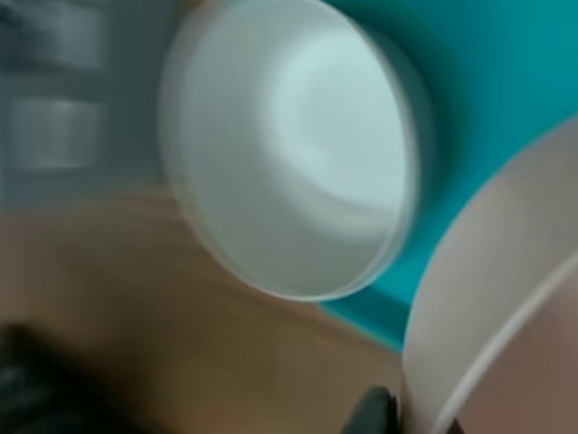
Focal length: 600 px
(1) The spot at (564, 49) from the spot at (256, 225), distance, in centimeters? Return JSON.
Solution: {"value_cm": 15.3}
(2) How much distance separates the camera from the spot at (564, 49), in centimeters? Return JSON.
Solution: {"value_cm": 20.1}
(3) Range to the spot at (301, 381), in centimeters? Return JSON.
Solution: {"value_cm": 34.8}
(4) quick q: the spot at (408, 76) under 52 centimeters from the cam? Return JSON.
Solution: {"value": true}
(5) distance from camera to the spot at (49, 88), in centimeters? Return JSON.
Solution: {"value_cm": 28.8}
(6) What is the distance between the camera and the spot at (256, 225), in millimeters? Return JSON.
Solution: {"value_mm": 283}
